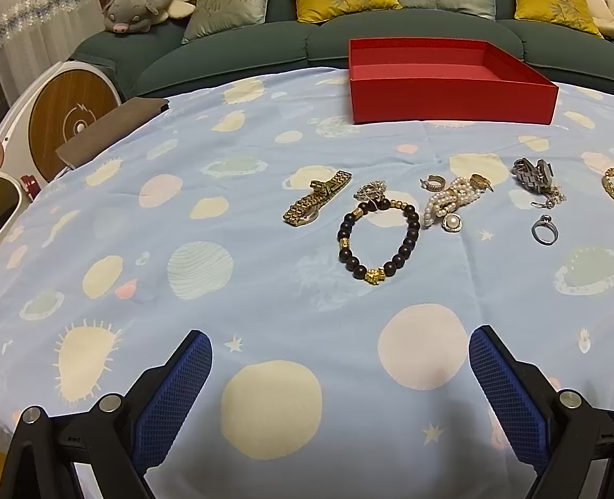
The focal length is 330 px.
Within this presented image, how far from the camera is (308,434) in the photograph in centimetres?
13.2

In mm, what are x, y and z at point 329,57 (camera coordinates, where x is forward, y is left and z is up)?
(893, -55, 596)

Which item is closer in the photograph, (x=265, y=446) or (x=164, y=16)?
(x=265, y=446)

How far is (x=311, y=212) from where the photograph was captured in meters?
0.238

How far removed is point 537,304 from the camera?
150mm

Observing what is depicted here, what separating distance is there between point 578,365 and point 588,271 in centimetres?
7.2

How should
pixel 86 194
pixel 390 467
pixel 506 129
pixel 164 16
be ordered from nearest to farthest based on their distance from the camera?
pixel 390 467
pixel 506 129
pixel 86 194
pixel 164 16

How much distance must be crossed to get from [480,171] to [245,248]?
0.197m

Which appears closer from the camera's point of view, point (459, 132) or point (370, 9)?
point (459, 132)

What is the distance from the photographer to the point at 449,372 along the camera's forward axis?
0.456 feet

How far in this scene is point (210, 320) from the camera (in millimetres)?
187

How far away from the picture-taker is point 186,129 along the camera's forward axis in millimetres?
408

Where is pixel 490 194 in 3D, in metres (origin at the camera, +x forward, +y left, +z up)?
(0.220, -0.139, 0.042)

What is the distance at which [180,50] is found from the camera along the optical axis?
1.065 m

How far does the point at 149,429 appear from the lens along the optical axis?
0.222 ft

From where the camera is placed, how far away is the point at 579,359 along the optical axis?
120 mm

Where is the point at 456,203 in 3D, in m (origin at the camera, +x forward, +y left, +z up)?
(0.212, -0.104, 0.032)

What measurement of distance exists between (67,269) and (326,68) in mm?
470

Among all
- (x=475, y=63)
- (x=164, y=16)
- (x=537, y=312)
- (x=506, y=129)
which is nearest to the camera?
(x=537, y=312)

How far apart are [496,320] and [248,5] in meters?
1.481

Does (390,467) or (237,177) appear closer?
(390,467)

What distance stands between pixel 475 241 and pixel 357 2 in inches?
49.76

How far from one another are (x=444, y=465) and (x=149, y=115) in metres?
0.594
